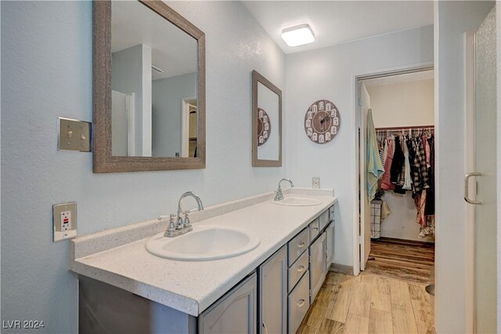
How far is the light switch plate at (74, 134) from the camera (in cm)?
86.9
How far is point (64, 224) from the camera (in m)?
0.844
